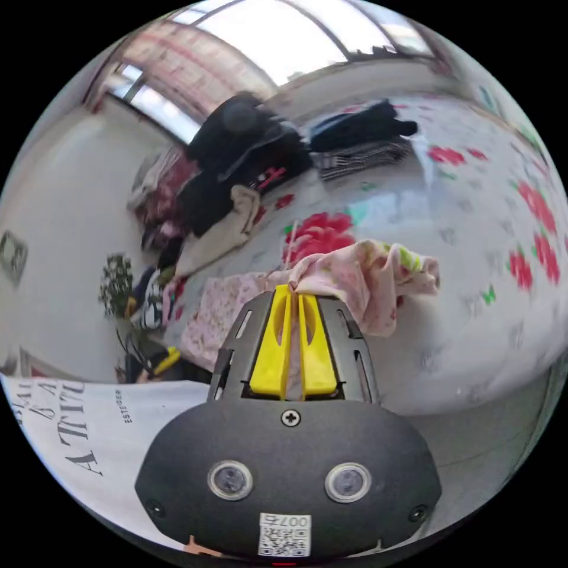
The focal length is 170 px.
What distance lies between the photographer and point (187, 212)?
0.842 m

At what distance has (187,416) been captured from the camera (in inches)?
1.66

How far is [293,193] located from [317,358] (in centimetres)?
70.8

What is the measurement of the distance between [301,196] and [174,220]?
4.223 feet

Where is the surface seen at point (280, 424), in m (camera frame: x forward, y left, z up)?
(0.042, 0.001, -0.041)

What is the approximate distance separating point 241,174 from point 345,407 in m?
0.867

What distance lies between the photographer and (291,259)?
0.478m

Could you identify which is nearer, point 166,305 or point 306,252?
point 306,252

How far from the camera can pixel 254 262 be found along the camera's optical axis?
57.7cm

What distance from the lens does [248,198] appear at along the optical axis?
0.730m

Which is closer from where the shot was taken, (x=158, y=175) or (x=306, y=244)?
(x=306, y=244)

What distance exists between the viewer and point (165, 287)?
0.850m

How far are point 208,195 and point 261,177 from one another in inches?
11.99

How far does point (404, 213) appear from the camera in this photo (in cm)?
32.6

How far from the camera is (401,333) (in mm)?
248

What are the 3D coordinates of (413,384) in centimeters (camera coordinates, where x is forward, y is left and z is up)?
(20.1, -21.5, -15.5)

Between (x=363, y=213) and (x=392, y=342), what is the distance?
1.098 ft

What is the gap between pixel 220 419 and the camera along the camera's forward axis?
4.3 centimetres

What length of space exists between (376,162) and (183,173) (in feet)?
5.471

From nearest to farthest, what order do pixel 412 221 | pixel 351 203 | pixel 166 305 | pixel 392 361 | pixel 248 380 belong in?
pixel 248 380 < pixel 392 361 < pixel 412 221 < pixel 351 203 < pixel 166 305

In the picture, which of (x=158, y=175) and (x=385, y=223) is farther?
(x=158, y=175)

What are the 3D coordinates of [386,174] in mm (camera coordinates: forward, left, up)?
(400, -329, 374)

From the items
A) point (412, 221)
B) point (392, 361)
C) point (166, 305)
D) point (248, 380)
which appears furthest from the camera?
point (166, 305)
